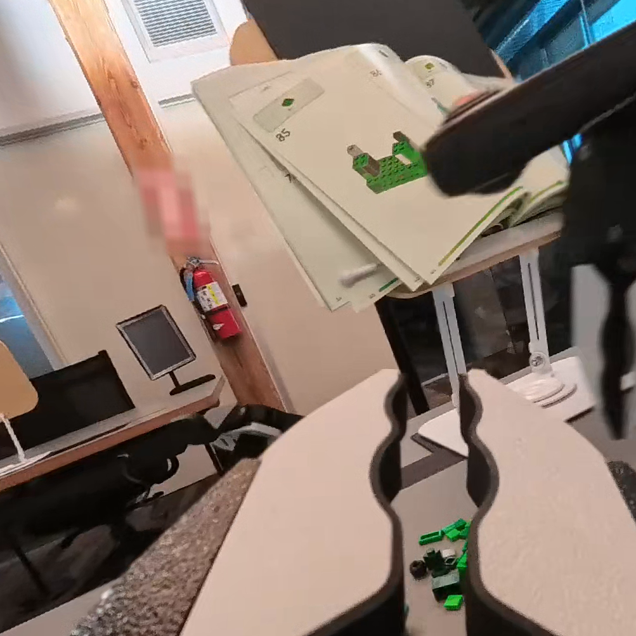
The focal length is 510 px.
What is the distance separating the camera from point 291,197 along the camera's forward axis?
0.389 m

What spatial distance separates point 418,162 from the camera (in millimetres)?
379

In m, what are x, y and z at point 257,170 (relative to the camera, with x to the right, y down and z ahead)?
(-0.033, -0.094, 0.394)

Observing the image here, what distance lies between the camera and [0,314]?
152.52 inches

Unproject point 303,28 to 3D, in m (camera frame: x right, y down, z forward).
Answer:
(0.000, -0.216, 0.460)

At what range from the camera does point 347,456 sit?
0.308 ft

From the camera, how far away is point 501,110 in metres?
0.182

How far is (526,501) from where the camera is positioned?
7.6 centimetres

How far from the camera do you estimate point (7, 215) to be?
378.3 centimetres

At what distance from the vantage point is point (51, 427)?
2565 millimetres

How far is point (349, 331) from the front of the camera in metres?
3.999

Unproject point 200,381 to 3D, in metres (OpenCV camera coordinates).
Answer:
(-0.470, 0.310, 2.377)
